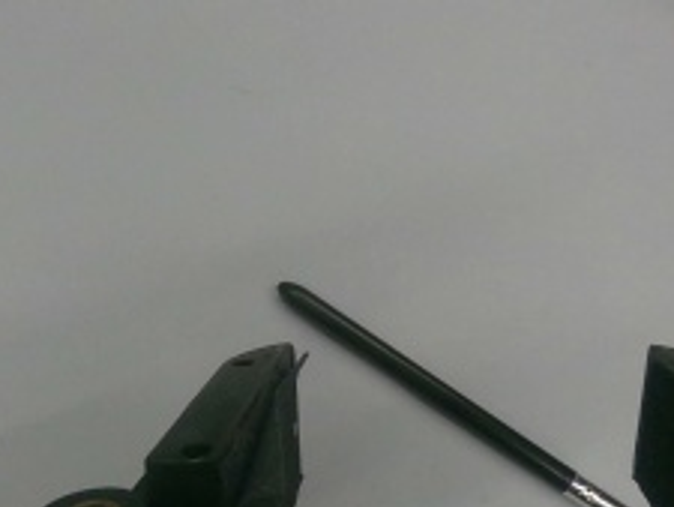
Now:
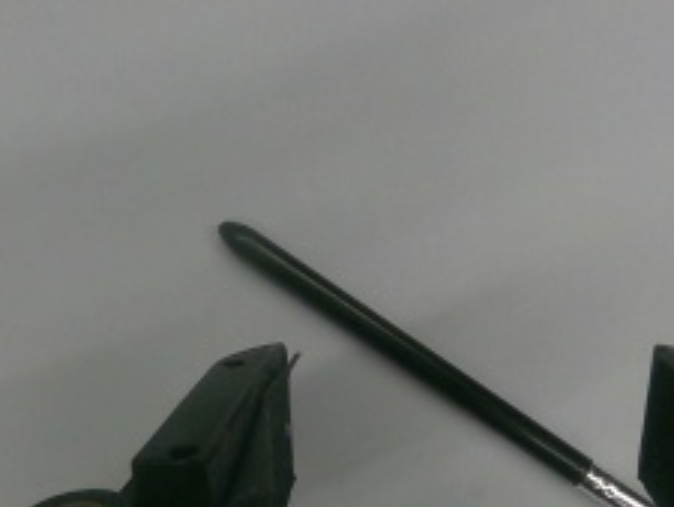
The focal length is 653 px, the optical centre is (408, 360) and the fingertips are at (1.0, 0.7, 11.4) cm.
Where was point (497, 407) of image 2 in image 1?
[493, 423]
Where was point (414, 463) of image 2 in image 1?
[422, 474]
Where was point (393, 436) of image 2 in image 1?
[401, 452]
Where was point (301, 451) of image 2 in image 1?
[310, 457]
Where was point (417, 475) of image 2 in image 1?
[424, 484]
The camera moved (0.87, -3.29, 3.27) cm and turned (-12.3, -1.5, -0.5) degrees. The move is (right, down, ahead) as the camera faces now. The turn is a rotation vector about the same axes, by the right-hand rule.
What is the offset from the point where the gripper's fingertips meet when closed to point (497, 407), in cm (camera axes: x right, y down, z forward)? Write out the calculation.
In image 1: (493, 423)
Lens distortion: small
With the camera's turn undone = (493, 423) rotated by (12.3, 1.5, 0.5) degrees = (511, 283)
Shift in y = 283 − 407 = -124 px
Pixels from centre = 283 − 360 = -77 px
Depth = (focal length × move down − pixels from centre × move ahead) / shift = (653 × (-3.29) − (-77) × 3.27) / (-124) = (-2148.37 − (-251.79)) / (-124) = -1896.58 / (-124) = 15.3 cm
Right of the camera = (x − centre x) × depth / focal length = (497 − 408) × 15.3 / 653 = 2.1 cm
Down from the camera = (y − centre y) × depth / focal length = (407 − 360) × 15.3 / 653 = 1.1 cm
From the fingertips = (right, down, depth) − fingertips = (2.1, 1.1, 15.3) − (1.0, 0.7, 11.4) = (1.1, 0.4, 3.9) cm
Between the fingers? no
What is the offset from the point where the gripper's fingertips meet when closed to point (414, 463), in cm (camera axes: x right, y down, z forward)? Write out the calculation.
In image 1: (422, 474)
Lens distortion: small
With the camera's turn undone = (422, 474) rotated by (12.3, 1.5, 0.5) degrees = (438, 333)
Shift in y = 333 − 463 = -130 px
Pixels from centre = 333 − 360 = -27 px
Depth = (focal length × move down − pixels from centre × move ahead) / shift = (653 × (-3.29) − (-27) × 3.27) / (-130) = (-2148.37 − (-88.29)) / (-130) = -2060.08 / (-130) = 15.8 cm
Right of the camera = (x − centre x) × depth / focal length = (414 − 408) × 15.8 / 653 = 0.1 cm
Down from the camera = (y − centre y) × depth / focal length = (463 − 360) × 15.8 / 653 = 2.5 cm
From the fingertips = (right, down, depth) − fingertips = (0.1, 2.5, 15.8) − (1.0, 0.7, 11.4) = (-0.9, 1.8, 4.4) cm
Between the fingers? no
